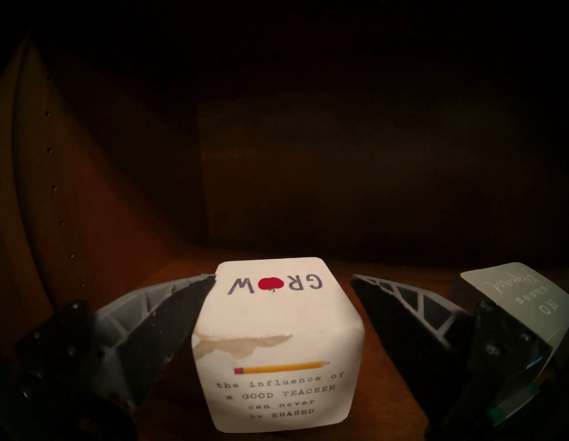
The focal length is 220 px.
(1) Could you tell me how far apart the point at (105, 129) and the white GROW cube seen at (277, 345) really are? A rough figure will do.
Solution: roughly 10 inches
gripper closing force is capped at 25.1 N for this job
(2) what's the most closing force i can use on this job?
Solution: the closing force is capped at 25.1 N.
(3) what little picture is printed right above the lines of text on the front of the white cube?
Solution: it's a yellow pencil with a pink eraser end.
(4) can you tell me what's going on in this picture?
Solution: a gripper's two dark fingers are on either side of a white cube with printed words, inside a dark wooden cabinet or shelf, with another block off to the right.
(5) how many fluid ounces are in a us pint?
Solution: there are 16 us fluid ounces in a us pint.
(6) Identify whichever of the point at (105, 129) and the white GROW cube seen at (277, 345) lies farther from the camera.
Solution: Probably the point at (105, 129).
(7) Estimate the distance that separates the point at (245, 241) and the point at (273, 356). A rough figure will do.
Solution: They're about 12 inches apart.
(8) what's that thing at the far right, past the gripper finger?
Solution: a greyish block with writing on it
